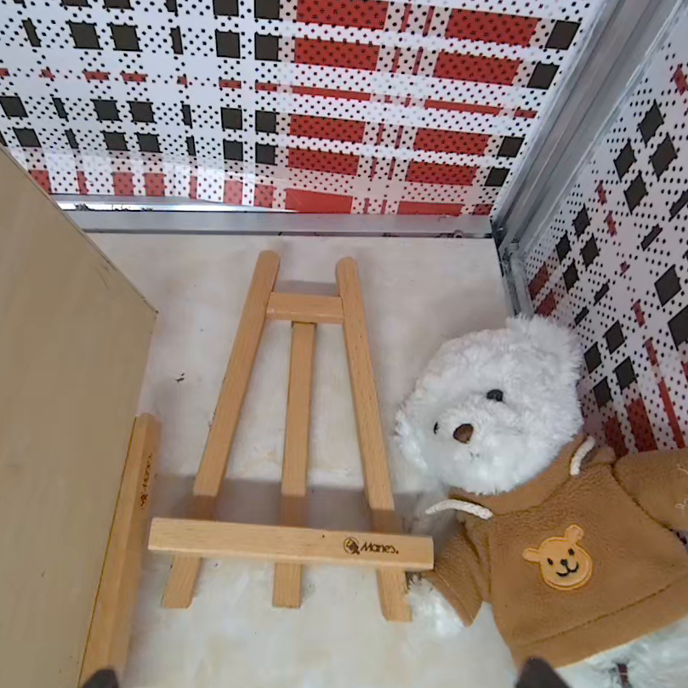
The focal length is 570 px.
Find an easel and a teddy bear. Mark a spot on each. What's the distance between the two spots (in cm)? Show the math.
Easel: pixel (193, 537), depth: about 38.0 cm
Teddy bear: pixel (567, 551), depth: about 36.1 cm
Gap in the image plane: about 24.0 cm
Depth gap = 38.0 - 36.1 = 1.9 cm
Straight-line distance = sqrt(gap in the image plane^2 + depth gap^2) = sqrt(24.0^2 + 1.9^2) = 24.1 cm
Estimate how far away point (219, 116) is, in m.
0.516
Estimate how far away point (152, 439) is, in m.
0.405
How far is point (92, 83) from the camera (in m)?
0.484
